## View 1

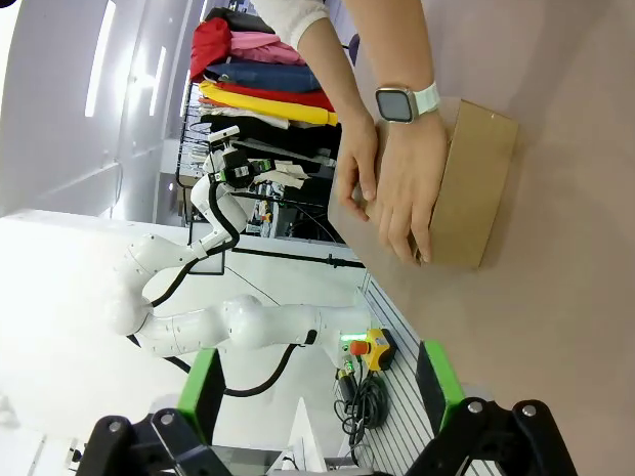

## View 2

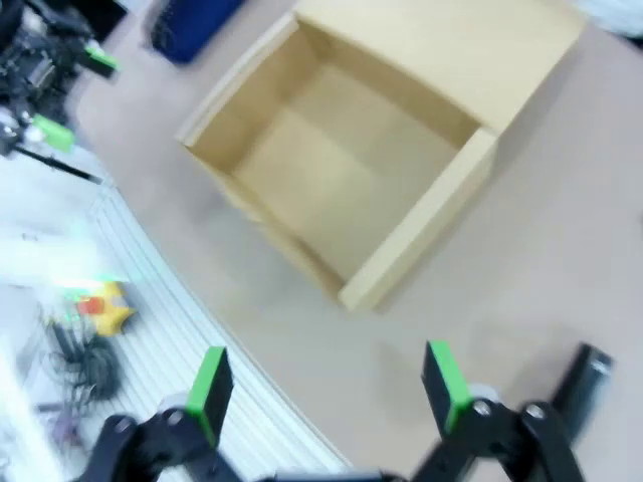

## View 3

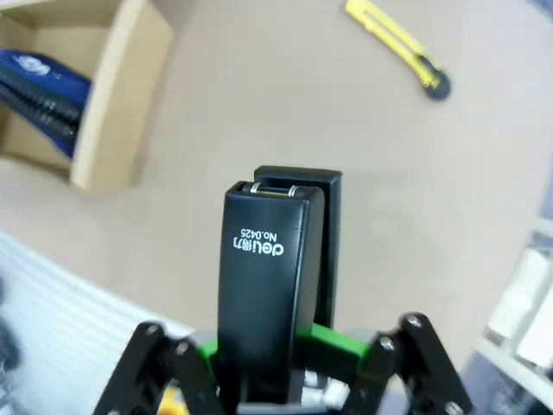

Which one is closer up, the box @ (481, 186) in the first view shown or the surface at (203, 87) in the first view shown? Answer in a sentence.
It looks like the box @ (481, 186) in the first view shown is nearer.
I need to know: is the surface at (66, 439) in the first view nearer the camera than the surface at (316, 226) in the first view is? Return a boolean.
True
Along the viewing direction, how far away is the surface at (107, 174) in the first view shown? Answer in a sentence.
It's roughly 3.69 m from the lens.
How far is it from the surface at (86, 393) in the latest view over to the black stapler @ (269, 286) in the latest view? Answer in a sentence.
They're about 0.70 m apart.
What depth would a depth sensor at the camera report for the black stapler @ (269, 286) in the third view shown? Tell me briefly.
Somewhere near 0.09 m.
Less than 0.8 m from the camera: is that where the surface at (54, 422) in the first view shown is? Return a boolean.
False
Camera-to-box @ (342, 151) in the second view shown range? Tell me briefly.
Somewhere near 0.38 m.
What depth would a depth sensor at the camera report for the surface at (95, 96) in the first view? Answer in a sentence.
Its depth is about 2.99 m.
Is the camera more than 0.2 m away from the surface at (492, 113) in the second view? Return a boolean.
True
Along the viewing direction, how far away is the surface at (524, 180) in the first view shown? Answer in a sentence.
It's 0.35 m away.
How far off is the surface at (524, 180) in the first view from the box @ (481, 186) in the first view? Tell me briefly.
Straight line: 0.05 m.
